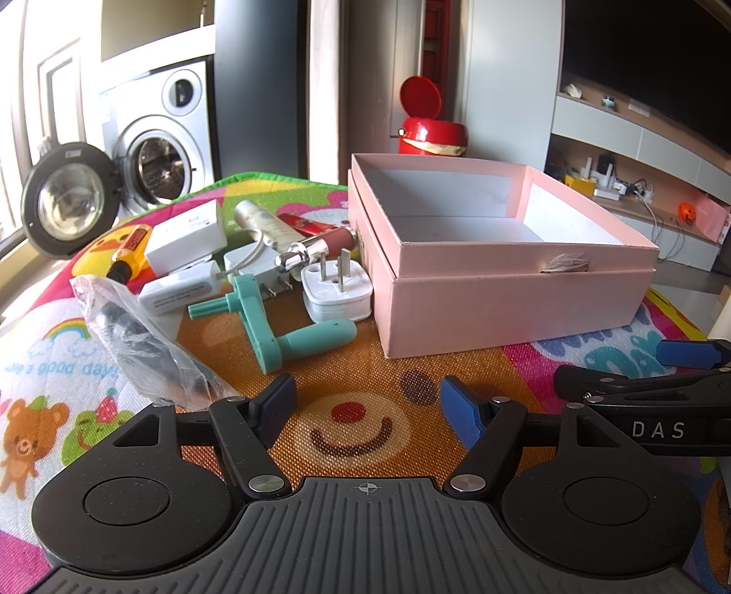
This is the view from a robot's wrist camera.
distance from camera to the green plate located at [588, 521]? Not in the image.
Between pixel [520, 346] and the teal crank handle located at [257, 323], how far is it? Around 152 mm.
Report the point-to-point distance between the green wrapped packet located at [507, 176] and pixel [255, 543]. Green wrapped packet not visible.
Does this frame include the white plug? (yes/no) Yes.
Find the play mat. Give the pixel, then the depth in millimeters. [357, 434], 144 mm
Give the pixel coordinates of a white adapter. [181, 290]
